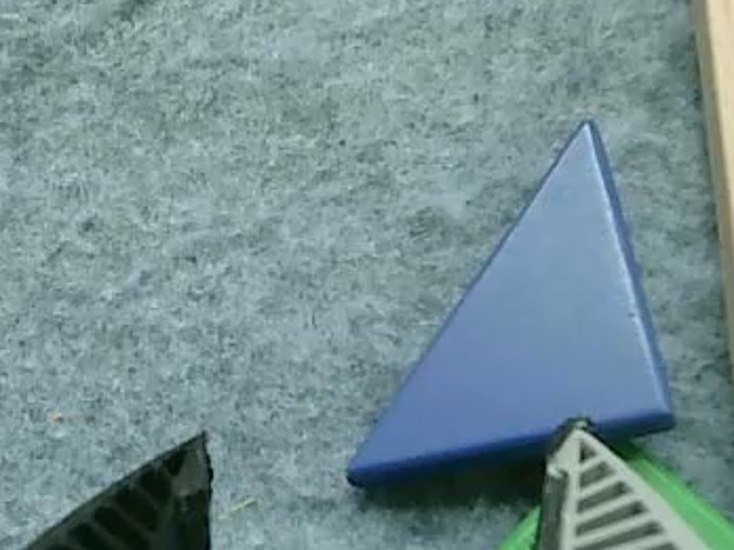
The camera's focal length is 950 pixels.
From where the picture was taken, the spot at pixel x=545, y=272 is about 0.141 meters away.
The z-distance from the camera to the spot at pixel x=201, y=161 is 0.165 meters.
The spot at pixel x=545, y=272 lies at a distance from the spot at pixel x=201, y=161 of about 0.062 meters.
Looking through the camera, the spot at pixel x=20, y=359 is about 0.162 meters away.
Measured from the camera, the spot at pixel x=528, y=70 is 0.161 meters away.
